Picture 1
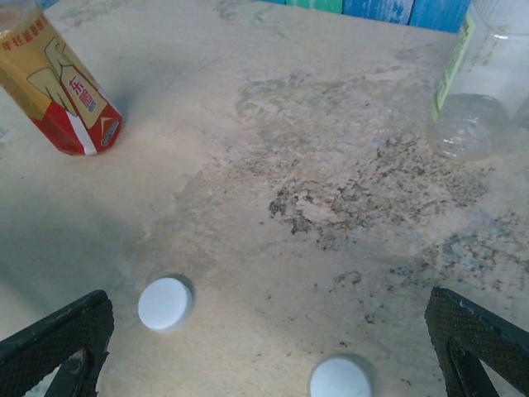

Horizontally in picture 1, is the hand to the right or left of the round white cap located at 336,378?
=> Left.
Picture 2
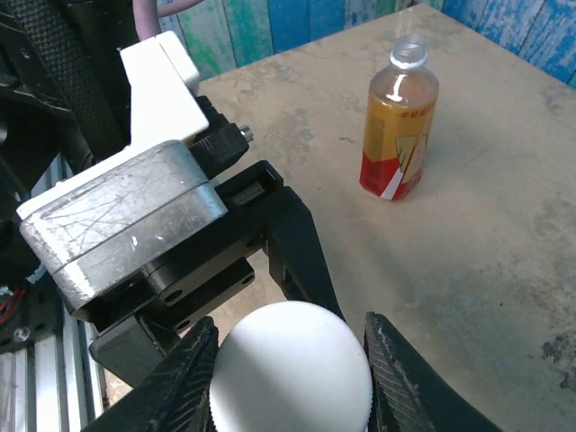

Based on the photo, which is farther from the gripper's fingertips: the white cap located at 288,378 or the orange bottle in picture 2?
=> The orange bottle.
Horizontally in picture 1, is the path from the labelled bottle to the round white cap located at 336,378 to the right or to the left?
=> Right.
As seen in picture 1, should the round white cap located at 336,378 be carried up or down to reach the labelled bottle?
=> Up.
